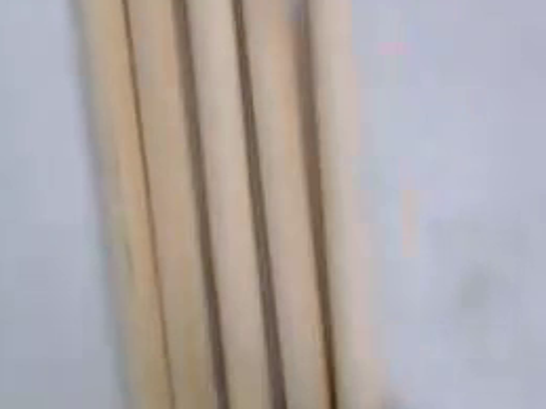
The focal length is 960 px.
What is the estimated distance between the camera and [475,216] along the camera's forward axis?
0.428 feet

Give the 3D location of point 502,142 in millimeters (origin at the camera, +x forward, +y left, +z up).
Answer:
(128, -31, 8)

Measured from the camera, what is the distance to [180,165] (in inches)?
5.26

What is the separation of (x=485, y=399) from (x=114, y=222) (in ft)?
0.19

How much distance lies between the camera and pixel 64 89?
0.14 m

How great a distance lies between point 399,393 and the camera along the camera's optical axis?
0.442 feet

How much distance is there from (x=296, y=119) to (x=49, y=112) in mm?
34

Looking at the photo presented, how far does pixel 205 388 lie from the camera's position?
139 mm

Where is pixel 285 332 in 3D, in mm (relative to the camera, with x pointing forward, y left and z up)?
(133, -2, -18)

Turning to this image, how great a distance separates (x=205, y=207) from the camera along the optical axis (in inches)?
5.35

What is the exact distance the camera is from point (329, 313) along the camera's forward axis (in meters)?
0.13

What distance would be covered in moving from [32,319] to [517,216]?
71 millimetres

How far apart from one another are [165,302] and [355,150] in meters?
0.04

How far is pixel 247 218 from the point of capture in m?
0.13

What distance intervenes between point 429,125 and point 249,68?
25 millimetres

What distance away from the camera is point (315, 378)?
0.431 ft

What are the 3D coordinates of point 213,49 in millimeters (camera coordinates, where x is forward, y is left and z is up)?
(129, 8, 20)

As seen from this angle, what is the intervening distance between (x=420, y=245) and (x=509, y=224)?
1.2cm
